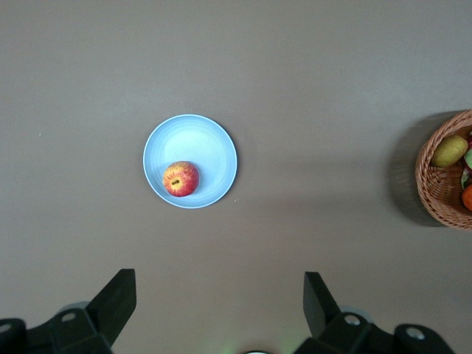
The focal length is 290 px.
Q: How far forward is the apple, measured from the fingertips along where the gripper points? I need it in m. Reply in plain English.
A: About 0.408 metres.
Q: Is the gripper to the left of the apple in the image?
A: No
